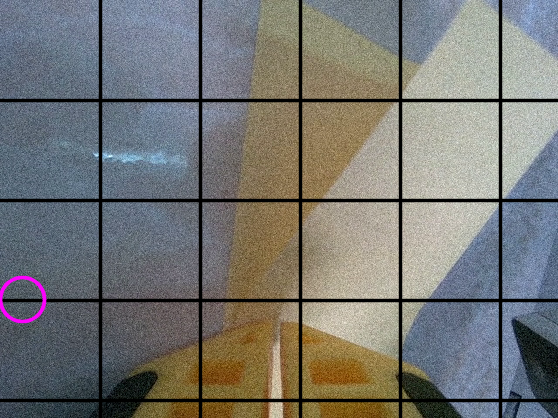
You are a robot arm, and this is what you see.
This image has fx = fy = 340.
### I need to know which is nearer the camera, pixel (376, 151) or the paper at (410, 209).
pixel (376, 151)

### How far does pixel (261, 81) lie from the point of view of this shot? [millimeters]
75

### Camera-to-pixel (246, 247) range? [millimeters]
83

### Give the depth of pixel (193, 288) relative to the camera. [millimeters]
75

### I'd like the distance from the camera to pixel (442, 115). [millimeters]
130

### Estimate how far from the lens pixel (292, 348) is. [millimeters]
73

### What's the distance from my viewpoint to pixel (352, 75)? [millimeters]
95

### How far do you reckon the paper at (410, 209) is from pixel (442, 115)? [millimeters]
38

